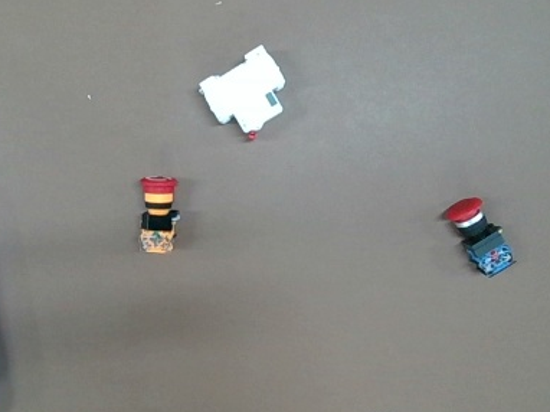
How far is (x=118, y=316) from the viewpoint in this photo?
0.602 metres

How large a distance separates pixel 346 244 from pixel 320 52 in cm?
20.3

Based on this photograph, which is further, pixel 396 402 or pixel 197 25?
pixel 396 402

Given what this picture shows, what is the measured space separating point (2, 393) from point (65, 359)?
8.6 cm

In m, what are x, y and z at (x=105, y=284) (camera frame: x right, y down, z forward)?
(-0.186, 0.086, 0.599)

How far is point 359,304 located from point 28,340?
14.55 inches

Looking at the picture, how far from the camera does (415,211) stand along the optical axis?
1.980 ft

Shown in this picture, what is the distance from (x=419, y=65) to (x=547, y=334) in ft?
1.061

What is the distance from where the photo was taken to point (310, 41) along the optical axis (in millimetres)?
586

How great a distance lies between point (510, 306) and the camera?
2.019 feet

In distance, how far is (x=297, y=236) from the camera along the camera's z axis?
0.602m

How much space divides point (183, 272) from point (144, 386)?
0.138m

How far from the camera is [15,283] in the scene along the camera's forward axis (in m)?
0.595

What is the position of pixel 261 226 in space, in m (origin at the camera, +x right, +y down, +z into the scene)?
(-0.015, 0.023, 0.599)

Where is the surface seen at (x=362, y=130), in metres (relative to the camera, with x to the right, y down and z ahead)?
(0.091, -0.079, 0.595)

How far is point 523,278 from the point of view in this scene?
0.613 m

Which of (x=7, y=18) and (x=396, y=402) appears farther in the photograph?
(x=396, y=402)

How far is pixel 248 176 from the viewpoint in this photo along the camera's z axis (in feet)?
1.951

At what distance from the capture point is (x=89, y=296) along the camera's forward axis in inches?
23.60
